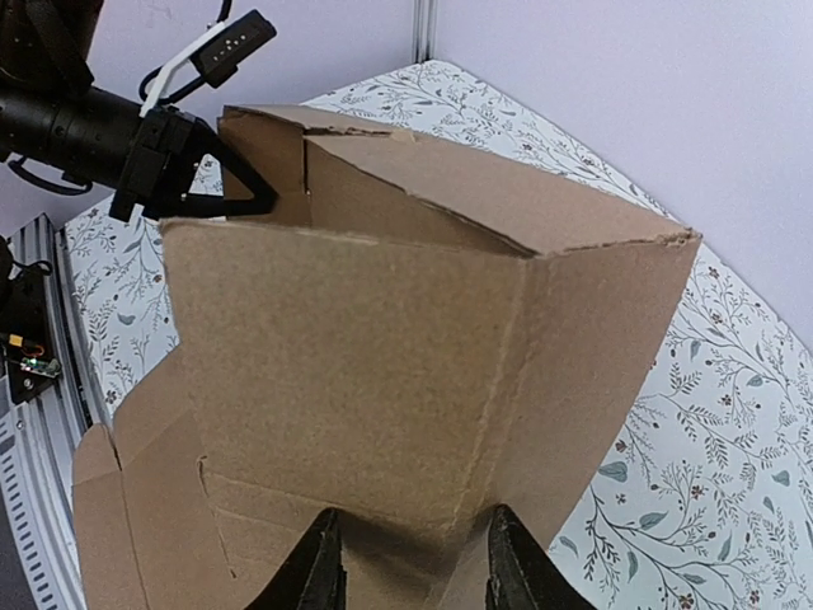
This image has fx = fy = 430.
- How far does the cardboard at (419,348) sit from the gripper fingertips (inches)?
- approximately 2.0 in
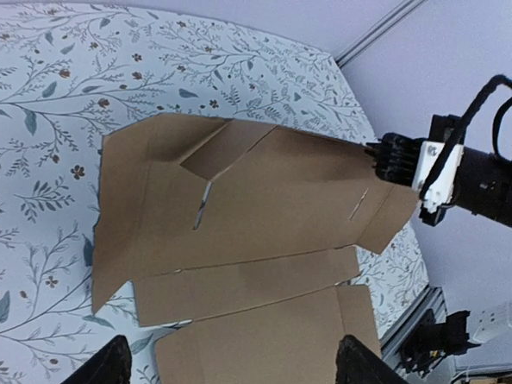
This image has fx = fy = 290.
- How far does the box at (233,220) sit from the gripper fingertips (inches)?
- approximately 8.5 in
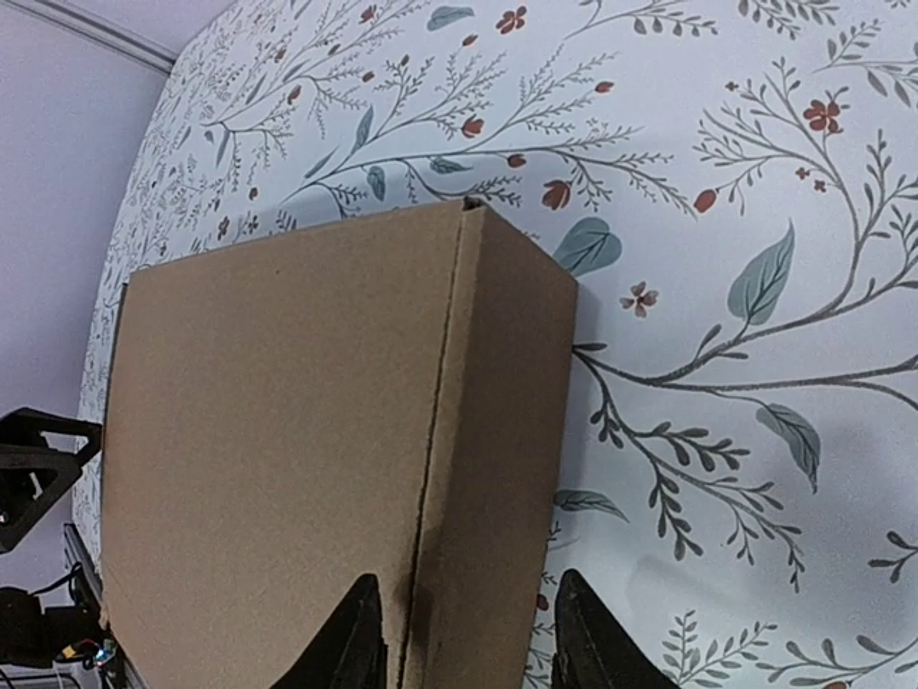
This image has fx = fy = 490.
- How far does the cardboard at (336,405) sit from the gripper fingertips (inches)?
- approximately 2.2 in
